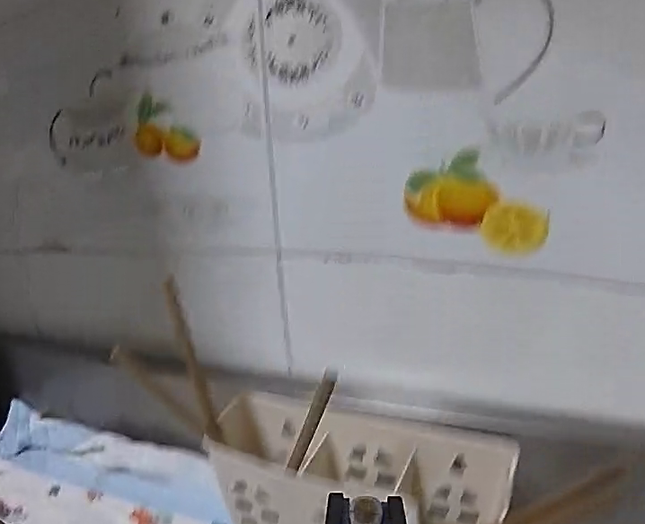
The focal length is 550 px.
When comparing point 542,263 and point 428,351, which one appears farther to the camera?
point 428,351

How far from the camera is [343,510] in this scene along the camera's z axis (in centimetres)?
10.7

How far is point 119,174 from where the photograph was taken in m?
0.460

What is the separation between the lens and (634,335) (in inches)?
13.52

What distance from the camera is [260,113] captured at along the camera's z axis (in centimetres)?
39.5

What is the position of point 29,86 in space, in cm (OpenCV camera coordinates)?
(-28.1, -18.2, 46.5)

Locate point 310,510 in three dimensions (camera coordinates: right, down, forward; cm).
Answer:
(-0.9, 15.0, 31.2)

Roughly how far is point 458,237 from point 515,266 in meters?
0.044

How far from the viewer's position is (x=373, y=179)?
382 mm

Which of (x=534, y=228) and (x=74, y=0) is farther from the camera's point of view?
(x=74, y=0)

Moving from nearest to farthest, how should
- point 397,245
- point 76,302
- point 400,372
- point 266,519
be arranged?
point 266,519 < point 397,245 < point 400,372 < point 76,302

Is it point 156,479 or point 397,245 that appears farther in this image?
point 156,479

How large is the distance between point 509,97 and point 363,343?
0.217 m

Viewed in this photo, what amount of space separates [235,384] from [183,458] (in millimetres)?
105

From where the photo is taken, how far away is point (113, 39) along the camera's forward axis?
416 mm

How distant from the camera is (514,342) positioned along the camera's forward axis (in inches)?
15.05

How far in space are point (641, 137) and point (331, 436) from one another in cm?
28.8

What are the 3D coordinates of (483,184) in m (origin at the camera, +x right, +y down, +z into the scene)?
(0.105, -0.054, 0.354)

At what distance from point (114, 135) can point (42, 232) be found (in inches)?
5.99

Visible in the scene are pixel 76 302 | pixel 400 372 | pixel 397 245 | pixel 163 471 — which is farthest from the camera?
pixel 76 302

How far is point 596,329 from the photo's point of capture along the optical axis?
13.94 inches

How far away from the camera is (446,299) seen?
39.1 cm

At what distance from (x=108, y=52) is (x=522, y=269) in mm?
371
